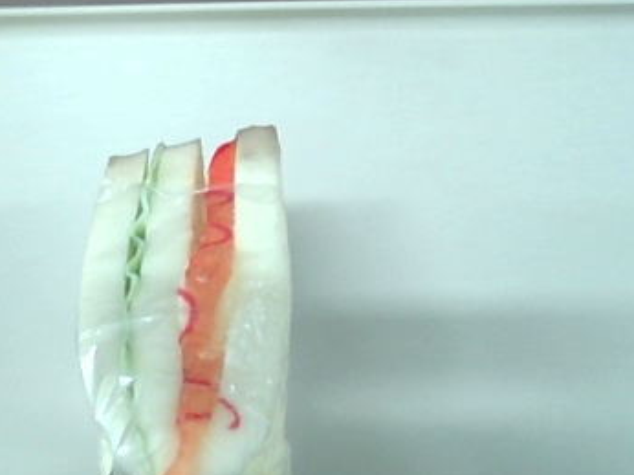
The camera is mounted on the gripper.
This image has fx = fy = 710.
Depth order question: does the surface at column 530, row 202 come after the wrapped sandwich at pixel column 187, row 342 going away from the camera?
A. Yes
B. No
A. Yes
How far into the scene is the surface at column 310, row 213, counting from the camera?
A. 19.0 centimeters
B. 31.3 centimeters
B. 31.3 centimeters
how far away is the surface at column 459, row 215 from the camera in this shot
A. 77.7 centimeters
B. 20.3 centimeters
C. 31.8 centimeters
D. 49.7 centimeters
C. 31.8 centimeters
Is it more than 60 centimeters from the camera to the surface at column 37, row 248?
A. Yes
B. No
B. No
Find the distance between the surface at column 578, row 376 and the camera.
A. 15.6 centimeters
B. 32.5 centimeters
B. 32.5 centimeters
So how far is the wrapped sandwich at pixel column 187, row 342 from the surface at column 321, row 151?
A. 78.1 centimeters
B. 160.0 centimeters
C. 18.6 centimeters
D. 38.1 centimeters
C. 18.6 centimeters
